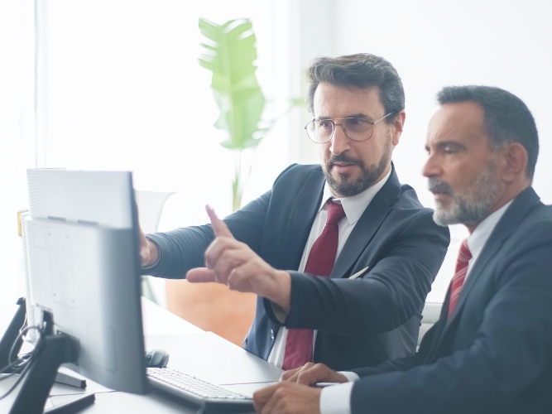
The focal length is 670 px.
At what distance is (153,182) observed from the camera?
15.4 feet

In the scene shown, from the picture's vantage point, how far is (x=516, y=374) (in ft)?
3.51

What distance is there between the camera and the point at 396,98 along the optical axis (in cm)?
198

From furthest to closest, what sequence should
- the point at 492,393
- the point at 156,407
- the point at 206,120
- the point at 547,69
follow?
the point at 206,120 > the point at 547,69 > the point at 156,407 > the point at 492,393

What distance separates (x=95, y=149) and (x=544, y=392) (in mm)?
3824

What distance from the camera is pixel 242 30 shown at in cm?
404

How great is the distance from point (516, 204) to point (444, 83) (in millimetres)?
2887

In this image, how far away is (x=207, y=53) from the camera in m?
4.38

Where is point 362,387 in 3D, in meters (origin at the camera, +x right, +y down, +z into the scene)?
(0.15, 0.31, 1.13)

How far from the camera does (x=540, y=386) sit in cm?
113

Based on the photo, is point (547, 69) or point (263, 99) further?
point (263, 99)

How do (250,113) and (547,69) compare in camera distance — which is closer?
(547,69)

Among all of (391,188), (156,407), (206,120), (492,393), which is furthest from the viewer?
(206,120)

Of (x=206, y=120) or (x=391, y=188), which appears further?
(x=206, y=120)

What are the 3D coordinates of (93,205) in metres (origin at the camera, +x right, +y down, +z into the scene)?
(-0.30, 0.00, 1.11)

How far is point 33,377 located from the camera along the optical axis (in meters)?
1.19

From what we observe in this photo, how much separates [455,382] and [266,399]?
0.34m

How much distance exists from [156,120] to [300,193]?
2.80 m

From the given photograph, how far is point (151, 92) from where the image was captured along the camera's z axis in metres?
4.68

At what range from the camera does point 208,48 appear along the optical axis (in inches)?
161

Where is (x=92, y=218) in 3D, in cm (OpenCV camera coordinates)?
(-30, 2, 111)

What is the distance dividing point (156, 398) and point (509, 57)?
2.88 m

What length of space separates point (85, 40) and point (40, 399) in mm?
3639
